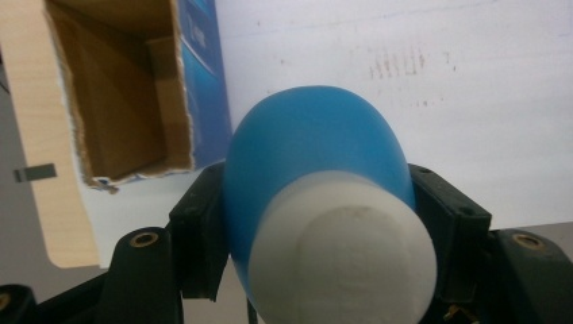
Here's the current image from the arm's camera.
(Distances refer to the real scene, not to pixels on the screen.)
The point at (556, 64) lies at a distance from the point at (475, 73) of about 10.8 cm.
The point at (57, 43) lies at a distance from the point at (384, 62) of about 34.5 cm.
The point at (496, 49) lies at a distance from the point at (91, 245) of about 63.5 cm.
